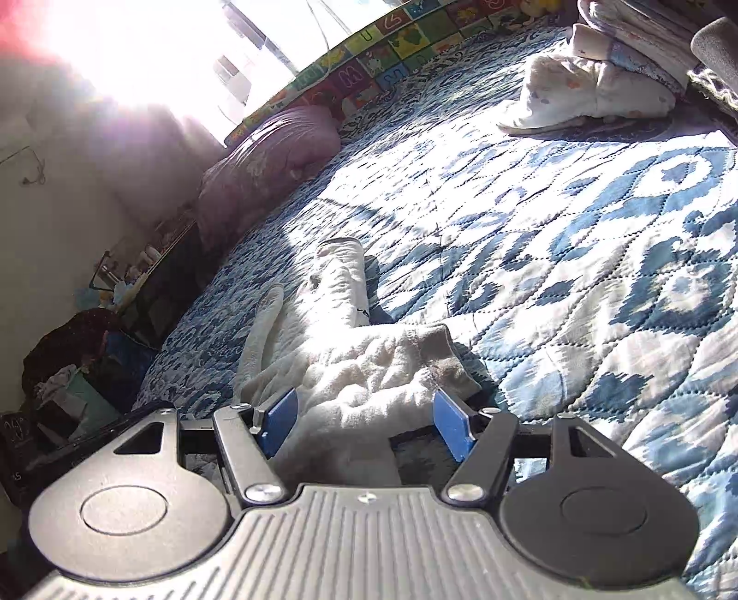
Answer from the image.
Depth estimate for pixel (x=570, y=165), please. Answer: About 0.284 meters
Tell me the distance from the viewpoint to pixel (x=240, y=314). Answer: About 0.620 meters
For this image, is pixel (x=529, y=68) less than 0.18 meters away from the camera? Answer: No
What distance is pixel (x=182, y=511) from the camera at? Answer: About 0.044 meters
